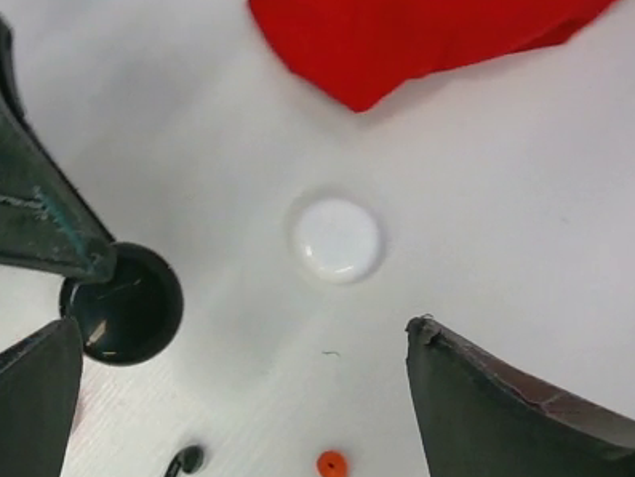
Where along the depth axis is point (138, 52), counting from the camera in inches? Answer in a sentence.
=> That's 15.4 inches.
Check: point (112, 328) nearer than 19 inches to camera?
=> Yes
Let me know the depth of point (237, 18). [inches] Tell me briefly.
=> About 15.9 inches from the camera.
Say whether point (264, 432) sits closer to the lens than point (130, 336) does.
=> No
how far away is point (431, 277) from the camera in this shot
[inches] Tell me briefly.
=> Around 14.3 inches.
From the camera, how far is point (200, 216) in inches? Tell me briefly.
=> Roughly 14.4 inches.
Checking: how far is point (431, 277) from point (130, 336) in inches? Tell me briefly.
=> About 7.4 inches, straight-line.
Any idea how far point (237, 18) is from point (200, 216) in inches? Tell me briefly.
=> About 5.3 inches.
